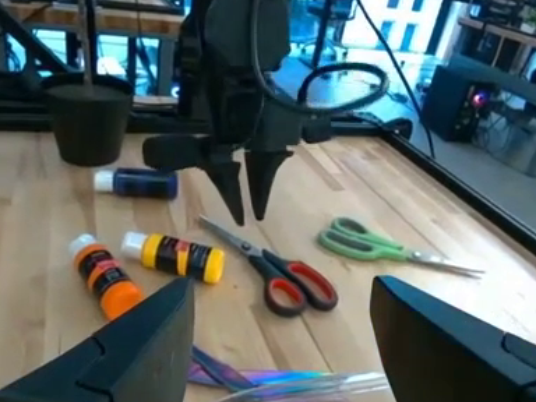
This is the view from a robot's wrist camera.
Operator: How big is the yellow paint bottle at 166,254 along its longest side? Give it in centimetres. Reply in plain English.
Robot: The longest visible dimension of the yellow paint bottle at 166,254 is 10.3 cm.
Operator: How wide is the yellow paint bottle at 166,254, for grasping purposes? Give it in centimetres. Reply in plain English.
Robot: For the yellow paint bottle at 166,254, the width is 3.2 cm.
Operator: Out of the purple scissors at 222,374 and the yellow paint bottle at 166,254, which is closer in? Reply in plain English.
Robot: Of the purple scissors at 222,374 and the yellow paint bottle at 166,254, the lower depth value goes to the purple scissors.
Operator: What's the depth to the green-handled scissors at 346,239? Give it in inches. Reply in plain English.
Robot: Measured from the camera, the green-handled scissors at 346,239 is 21.3 in away.
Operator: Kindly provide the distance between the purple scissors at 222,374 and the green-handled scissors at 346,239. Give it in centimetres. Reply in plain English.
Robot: The distance of the purple scissors at 222,374 from the green-handled scissors at 346,239 is about 25.0 cm.
